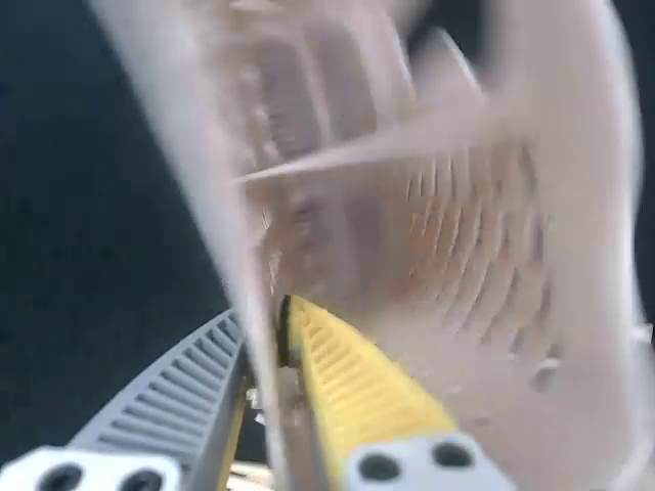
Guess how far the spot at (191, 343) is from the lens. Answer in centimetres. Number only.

9.3

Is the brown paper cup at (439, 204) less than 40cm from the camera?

Yes.

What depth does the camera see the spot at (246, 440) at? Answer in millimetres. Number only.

247

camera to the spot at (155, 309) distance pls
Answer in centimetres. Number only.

23.8

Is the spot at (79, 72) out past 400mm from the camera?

No.

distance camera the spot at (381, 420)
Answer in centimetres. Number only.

7.3

